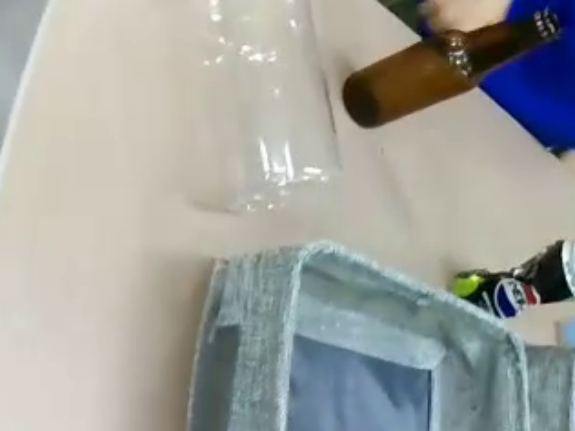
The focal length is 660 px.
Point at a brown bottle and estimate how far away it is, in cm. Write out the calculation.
Position in the image: (441, 66)
Edges: (439, 35), (462, 91)
Span in the image = sqrt((462 - 439)^2 + (91 - 35)^2) = 61 px
Actual span: about 4.9 cm
Distance = focal length * actual span / span in the image = 660 * 4.9 / 61 = 53.0 cm
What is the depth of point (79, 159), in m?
0.358
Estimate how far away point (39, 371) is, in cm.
31.9
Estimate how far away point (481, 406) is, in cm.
56.4
